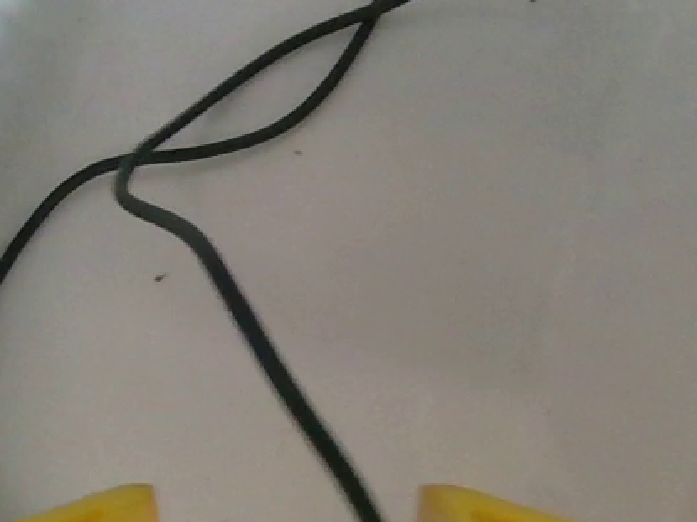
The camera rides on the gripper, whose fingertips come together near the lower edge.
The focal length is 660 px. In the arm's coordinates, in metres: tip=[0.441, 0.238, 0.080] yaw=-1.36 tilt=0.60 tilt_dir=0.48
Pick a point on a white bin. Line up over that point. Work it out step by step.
White bin: at (528, 261)
Going straight down, the gripper lands at: (332, 455)
Gap right in the picture ≈ 0.045 m
Gap up in the picture ≈ 0.044 m
Picture right, in the arm's axes = (cos(yaw), sin(yaw)) = (cos(-1.36), sin(-1.36)) = (0.209, -0.978)
Picture up, in the arm's axes = (-sin(yaw), cos(yaw)) = (0.978, 0.209)
Move = gap right × picture right + gap up × picture up = 0.045 × (0.209, -0.978) + 0.044 × (0.978, 0.209) = (0.052, -0.035) m
Goal = tip + move = (0.441, 0.238) + (0.052, -0.035) = (0.493, 0.203) m
Distance to move = √(0.052² + (-0.035)²) = 0.063 m
Already lined up (within 0.02 m)? 0.063 ≥ 0.02, so no
